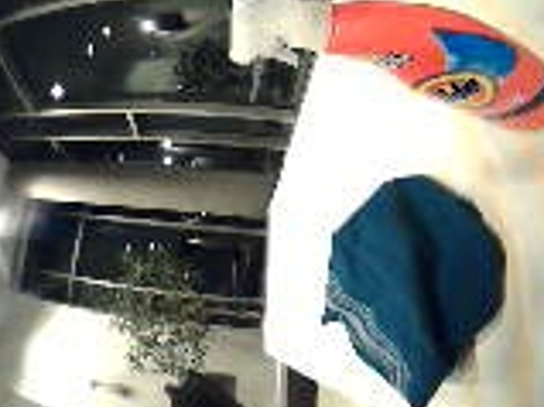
Query: Between the surface at (39, 210) and the surface at (275, 22), which is at greater depth?
Result: the surface at (39, 210)
Query: The surface at (196, 179) — depth? A rough figure will do.
Result: 10ft
Query: Can you measure the surface at (196, 179) to the surface at (39, 210)? A rough figure will do.
Result: 10ft
Query: In this picture, how far from the camera is the surface at (70, 234)? A rough figure will do.
Result: 11ft
